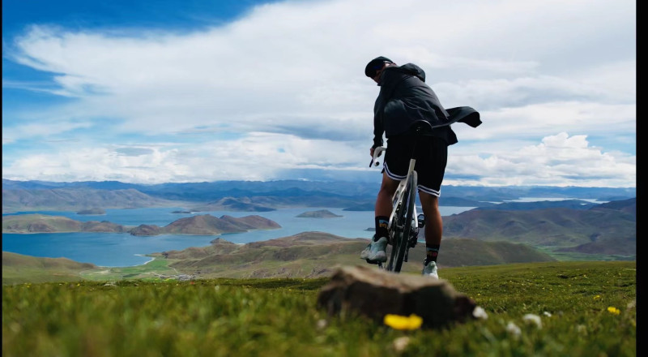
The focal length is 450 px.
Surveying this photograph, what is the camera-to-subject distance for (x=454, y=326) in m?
4.21

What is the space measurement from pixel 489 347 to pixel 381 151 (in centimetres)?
546

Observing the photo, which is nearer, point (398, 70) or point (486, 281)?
point (398, 70)

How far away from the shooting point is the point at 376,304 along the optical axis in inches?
163

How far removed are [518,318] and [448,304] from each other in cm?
121

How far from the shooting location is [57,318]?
3555 millimetres

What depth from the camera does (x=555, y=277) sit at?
146 feet

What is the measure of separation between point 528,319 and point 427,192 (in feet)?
11.2

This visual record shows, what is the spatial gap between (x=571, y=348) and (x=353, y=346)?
1.72 meters

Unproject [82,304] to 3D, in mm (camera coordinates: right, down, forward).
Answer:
(-2212, 1152, 4105)

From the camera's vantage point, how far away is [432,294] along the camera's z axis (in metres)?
4.21

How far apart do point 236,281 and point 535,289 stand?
102 ft

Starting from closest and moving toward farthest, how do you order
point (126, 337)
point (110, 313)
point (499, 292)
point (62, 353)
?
point (62, 353) < point (126, 337) < point (110, 313) < point (499, 292)

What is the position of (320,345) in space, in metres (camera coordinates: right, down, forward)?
(-0.03, 1.26, 3.39)

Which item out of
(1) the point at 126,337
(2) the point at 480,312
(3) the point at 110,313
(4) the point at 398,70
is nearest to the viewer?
(1) the point at 126,337

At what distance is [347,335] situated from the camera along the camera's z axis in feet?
11.8

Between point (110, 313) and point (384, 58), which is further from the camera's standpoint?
point (384, 58)

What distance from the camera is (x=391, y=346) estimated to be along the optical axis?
3502mm

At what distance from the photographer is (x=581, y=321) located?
4.98m

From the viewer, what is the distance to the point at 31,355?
2.49m

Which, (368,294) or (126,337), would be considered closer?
(126,337)

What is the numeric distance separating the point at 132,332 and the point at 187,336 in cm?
35

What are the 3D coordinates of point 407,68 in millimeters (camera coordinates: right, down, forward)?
(1479, -1956, 7996)
